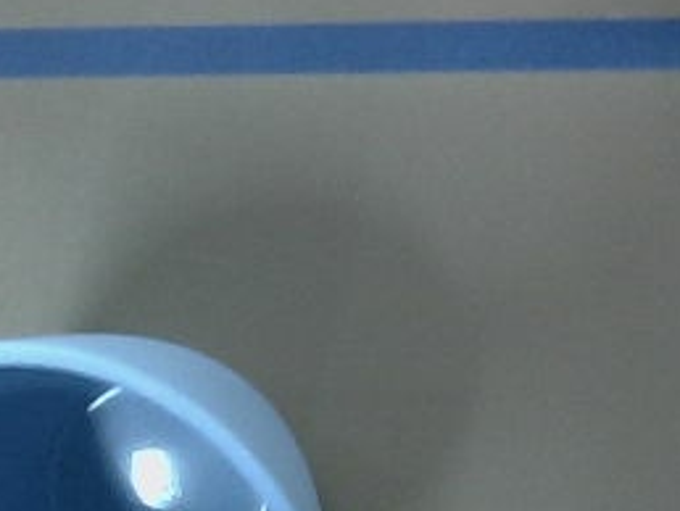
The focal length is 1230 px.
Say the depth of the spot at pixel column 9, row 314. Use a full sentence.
The estimated depth of the spot at pixel column 9, row 314 from the camera is 250 mm.

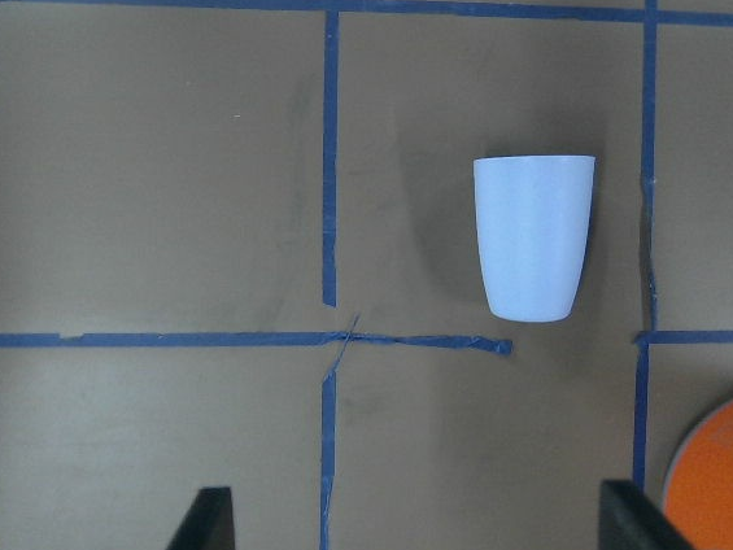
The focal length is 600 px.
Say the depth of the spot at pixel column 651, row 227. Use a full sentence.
The estimated depth of the spot at pixel column 651, row 227 from the camera is 455 mm.

